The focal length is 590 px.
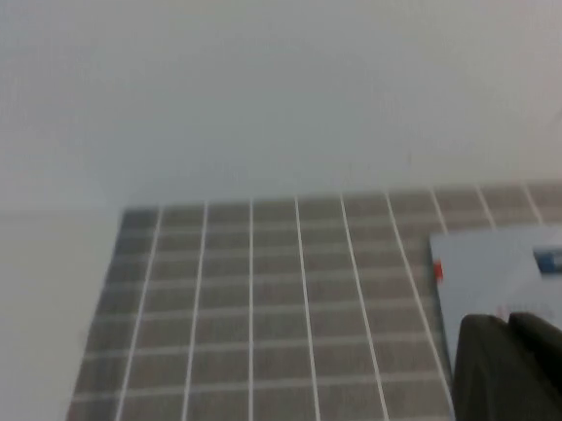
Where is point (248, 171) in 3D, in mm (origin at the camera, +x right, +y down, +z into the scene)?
(-35, -43, 643)

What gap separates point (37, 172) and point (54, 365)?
0.228 meters

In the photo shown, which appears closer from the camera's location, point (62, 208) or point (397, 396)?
point (397, 396)

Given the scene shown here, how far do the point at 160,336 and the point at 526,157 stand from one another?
43.9 cm

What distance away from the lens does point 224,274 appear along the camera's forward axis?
1.872 ft

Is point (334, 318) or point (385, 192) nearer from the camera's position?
point (334, 318)

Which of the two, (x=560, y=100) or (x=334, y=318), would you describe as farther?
(x=560, y=100)

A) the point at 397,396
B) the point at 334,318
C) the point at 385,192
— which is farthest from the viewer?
the point at 385,192

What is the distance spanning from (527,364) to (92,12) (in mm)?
513

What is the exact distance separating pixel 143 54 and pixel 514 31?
34.8cm

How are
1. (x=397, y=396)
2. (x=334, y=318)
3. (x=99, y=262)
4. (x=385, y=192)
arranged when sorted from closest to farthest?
(x=397, y=396), (x=334, y=318), (x=99, y=262), (x=385, y=192)

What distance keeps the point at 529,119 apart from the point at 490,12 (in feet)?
0.451

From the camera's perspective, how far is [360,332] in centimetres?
50.5

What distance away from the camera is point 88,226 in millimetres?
640

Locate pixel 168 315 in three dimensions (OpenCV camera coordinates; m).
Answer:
(-0.101, 0.095, 0.528)

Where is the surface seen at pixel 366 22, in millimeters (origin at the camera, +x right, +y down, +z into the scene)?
(78, -172, 541)

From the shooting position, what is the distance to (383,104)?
60.0 centimetres

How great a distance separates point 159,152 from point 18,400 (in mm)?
273

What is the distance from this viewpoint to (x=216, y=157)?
628 mm

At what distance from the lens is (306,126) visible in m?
0.611

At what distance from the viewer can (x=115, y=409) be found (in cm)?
45.1

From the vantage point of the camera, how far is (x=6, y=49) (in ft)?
1.752

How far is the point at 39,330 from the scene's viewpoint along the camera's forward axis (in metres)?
0.519
